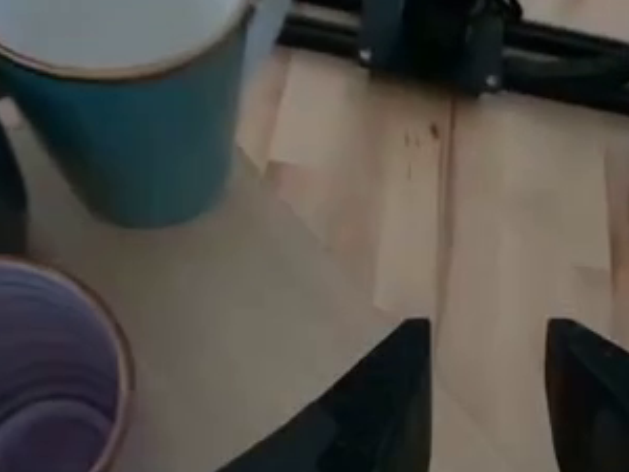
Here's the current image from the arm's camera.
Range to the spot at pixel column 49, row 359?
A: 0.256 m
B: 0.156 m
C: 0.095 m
A
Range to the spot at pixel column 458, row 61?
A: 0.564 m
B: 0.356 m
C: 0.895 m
A
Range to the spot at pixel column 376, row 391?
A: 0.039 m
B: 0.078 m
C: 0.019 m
B
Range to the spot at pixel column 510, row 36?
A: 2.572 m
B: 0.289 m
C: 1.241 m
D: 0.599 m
D
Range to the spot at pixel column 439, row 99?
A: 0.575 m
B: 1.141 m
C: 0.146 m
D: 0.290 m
A
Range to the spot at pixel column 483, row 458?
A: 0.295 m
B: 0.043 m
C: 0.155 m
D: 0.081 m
A
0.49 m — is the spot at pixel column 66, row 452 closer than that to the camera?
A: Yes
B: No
A
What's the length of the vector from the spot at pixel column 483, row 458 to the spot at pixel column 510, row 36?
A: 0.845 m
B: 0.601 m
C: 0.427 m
C
